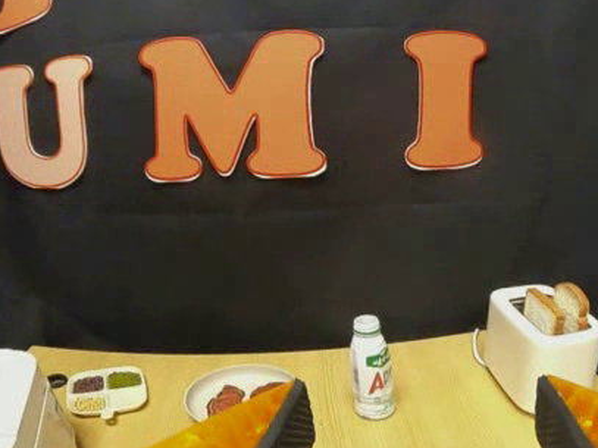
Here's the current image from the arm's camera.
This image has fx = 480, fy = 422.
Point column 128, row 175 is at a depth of 935mm.
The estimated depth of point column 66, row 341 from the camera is 1090mm.
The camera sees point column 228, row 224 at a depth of 950mm.
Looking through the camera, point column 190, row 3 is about 826mm away.
